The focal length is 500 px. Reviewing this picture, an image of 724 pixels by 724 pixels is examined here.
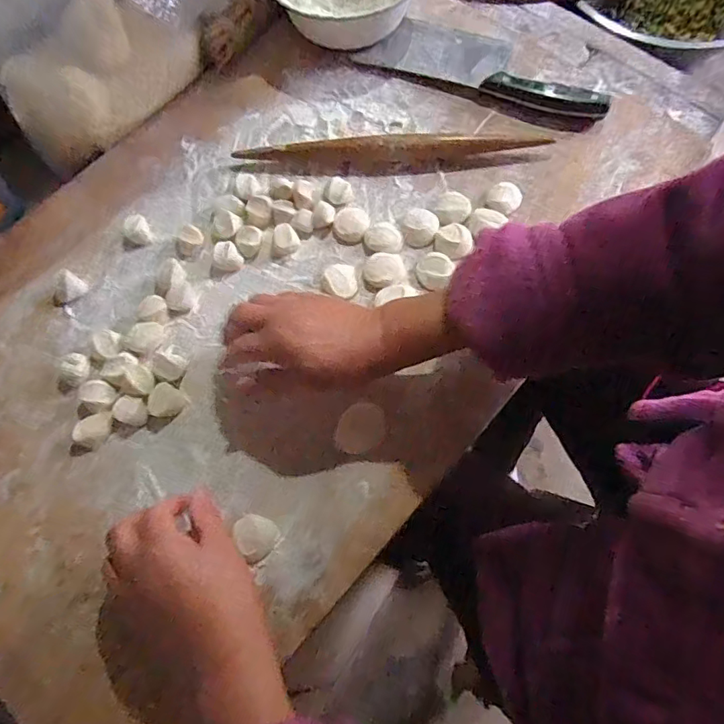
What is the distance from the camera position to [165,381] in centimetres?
44.2

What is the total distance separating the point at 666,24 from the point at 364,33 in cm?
47.6

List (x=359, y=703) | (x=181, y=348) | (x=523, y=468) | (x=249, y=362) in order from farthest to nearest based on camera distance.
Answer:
(x=523, y=468), (x=359, y=703), (x=181, y=348), (x=249, y=362)

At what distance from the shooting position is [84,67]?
0.499m

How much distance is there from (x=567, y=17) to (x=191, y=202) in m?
0.506

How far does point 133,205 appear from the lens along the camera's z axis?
0.508 meters

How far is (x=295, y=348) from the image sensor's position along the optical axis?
36.7cm

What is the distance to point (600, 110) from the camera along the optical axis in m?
0.515

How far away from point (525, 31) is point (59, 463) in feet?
2.222

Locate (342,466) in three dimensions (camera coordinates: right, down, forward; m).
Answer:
(-0.016, 0.087, 0.420)

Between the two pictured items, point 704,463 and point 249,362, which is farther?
point 249,362

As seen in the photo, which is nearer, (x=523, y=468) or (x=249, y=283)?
(x=249, y=283)

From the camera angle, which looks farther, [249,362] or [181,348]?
[181,348]

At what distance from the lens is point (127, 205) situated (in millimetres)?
511

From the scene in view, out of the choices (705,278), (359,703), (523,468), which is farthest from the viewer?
(523,468)

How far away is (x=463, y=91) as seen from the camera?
53.7 centimetres

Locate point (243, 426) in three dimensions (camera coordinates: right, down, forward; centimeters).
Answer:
(-10.2, 5.6, 43.6)

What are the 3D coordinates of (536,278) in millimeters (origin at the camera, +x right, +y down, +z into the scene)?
(111, -53, 319)

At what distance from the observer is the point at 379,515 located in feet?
1.328

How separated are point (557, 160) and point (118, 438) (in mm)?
491

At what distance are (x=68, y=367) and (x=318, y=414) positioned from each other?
8.70 inches

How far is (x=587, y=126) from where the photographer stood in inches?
20.57

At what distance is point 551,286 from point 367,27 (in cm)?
40.3
